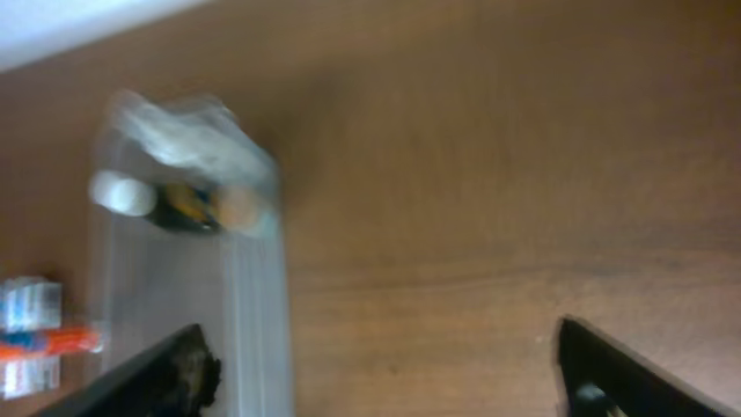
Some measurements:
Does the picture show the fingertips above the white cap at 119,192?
No.
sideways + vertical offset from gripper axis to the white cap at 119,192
You'd move 8.2 inches to the left and 1.8 inches down.
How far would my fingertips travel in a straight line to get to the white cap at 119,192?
Distance is 11.8 inches.
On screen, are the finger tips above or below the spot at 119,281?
The finger tips appear below the spot at 119,281 in the photo.
